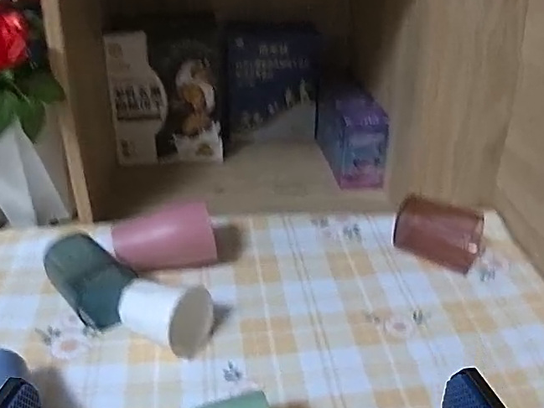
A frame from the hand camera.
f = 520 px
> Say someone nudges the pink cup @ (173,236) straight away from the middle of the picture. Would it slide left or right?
Left.
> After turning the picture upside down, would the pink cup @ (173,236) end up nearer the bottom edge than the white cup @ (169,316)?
Yes.
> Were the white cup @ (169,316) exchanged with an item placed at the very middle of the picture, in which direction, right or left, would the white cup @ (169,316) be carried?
Right.
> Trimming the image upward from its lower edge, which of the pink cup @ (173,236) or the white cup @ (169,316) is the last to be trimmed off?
The pink cup.
